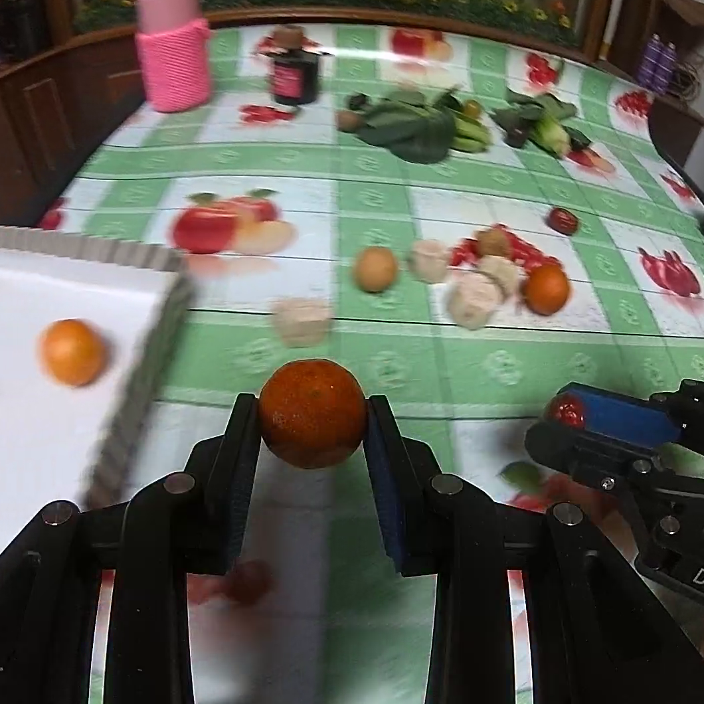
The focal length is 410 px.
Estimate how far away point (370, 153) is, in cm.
35.0
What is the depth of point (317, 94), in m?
0.428
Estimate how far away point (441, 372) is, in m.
0.209
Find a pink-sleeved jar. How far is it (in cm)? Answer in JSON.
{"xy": [173, 50], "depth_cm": 35.5}
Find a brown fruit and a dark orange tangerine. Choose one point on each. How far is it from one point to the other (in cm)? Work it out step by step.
Brown fruit: pixel (376, 269), depth ≈ 23.0 cm
Dark orange tangerine: pixel (312, 414), depth ≈ 10.6 cm
Gap across the image ≈ 6.3 cm
Depth gap = 23.0 − 10.6 = 12.4 cm
Straight-line distance = √(gap across the image² + depth gap²) = √(6.3² + 12.4²) = 13.9 cm
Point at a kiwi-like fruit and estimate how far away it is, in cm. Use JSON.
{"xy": [493, 241], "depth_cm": 24.9}
